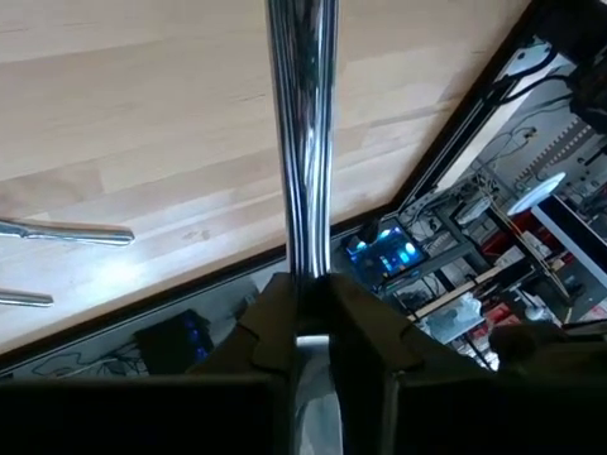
farther object (the surface at <22, 63> | the surface at <240, 124>) ... the surface at <240, 124>
the surface at <381, 175> depth beyond the surface at <105, 20> ... 16.4 inches
distance from the surface at <240, 124> to the surface at <17, 29> ... 7.6 inches
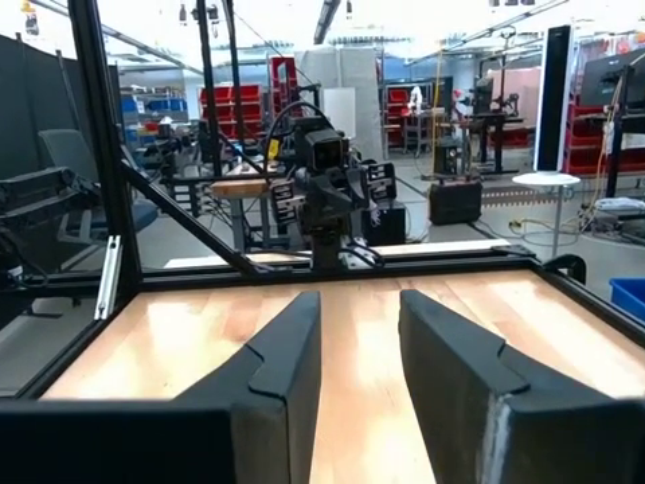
farther object (the surface at <401, 386> | the surface at <540, 183>) ... the surface at <540, 183>
distance from the surface at <401, 386> to the surface at <417, 159> ... 220.2 inches
